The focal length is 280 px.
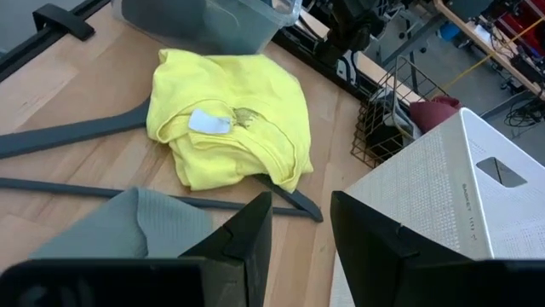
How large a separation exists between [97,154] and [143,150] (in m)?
0.049

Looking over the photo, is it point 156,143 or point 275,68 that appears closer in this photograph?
point 156,143

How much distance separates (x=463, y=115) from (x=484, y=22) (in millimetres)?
2306

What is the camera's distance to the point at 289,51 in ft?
1.897

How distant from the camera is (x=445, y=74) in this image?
3395mm

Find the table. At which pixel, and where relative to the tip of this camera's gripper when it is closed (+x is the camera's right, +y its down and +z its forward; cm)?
(85, 164), offset (-21.5, -0.9, 18.7)

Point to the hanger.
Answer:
(66, 188)

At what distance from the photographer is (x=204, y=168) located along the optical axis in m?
0.326

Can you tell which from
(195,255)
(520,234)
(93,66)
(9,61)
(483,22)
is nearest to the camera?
(195,255)

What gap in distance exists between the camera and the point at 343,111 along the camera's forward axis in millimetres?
580

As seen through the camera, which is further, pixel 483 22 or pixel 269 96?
pixel 483 22

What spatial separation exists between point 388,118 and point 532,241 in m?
0.294

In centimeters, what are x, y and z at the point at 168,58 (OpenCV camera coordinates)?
(-13.6, -12.4, 35.1)

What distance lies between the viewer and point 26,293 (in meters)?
0.034

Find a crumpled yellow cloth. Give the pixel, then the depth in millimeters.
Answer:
(230, 115), 366 millimeters

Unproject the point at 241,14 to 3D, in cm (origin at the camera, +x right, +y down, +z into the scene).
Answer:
(-4.2, -18.2, 35.3)

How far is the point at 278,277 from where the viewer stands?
0.348 metres

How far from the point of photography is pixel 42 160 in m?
0.277

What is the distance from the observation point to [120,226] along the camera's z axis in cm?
28.3

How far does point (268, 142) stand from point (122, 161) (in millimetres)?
176
